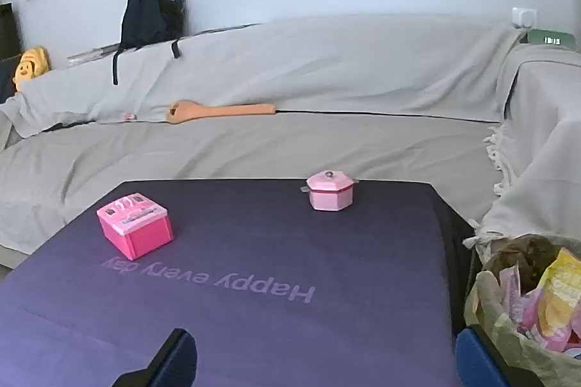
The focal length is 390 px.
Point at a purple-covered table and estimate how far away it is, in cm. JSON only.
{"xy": [226, 338], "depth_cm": 34.4}
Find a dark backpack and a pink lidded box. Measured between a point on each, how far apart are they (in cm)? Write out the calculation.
Dark backpack: pixel (152, 5), depth ≈ 122.3 cm
Pink lidded box: pixel (332, 191), depth ≈ 53.6 cm
Offset across the image ≈ 105.5 cm
Depth offset = 122.3 − 53.6 = 68.7 cm
Distance = √(offset across the image² + depth offset²) = √(105.5² + 68.7²) = 125.9 cm
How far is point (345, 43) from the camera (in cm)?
105.5
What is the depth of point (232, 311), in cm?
37.8
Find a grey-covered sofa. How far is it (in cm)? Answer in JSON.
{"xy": [264, 133], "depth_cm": 95.8}
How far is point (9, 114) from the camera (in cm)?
148.3
